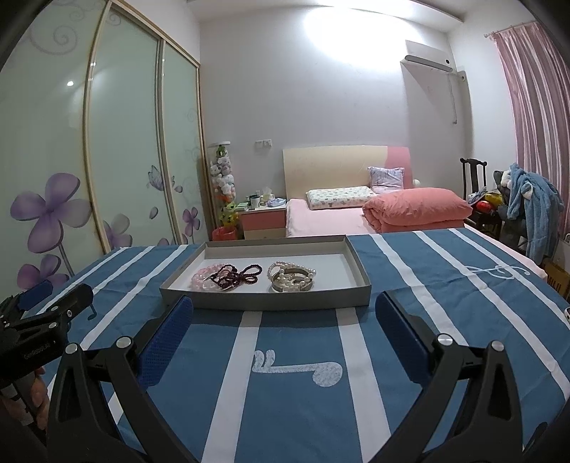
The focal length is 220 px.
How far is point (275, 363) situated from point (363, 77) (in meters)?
2.745

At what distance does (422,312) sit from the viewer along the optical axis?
9.71 inches

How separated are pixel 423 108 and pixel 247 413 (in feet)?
10.030

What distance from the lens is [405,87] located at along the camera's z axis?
194.5cm

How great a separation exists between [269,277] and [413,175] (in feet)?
8.438

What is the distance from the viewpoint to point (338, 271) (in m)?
0.386

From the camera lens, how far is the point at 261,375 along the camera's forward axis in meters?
0.195

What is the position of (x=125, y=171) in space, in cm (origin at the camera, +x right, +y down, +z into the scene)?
(-98.7, -37.1, 106.0)

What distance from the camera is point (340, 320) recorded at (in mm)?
267

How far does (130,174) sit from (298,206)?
4.901ft

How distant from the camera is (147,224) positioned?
1.304m

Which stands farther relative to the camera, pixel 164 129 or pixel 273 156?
pixel 273 156

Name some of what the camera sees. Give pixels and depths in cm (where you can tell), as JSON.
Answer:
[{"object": "dark red bead string", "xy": [242, 272]}, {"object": "metal bangle", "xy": [290, 280]}, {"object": "pink bead bracelet", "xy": [200, 276]}, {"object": "shallow grey tray", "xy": [264, 301], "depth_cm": 29.0}]

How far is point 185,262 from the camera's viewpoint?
40.0 cm

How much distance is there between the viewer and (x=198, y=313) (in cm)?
30.0

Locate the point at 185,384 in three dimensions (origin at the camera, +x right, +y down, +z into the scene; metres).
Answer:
(-0.108, 0.166, 0.178)

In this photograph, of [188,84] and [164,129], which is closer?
[164,129]

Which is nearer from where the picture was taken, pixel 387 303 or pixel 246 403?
pixel 387 303
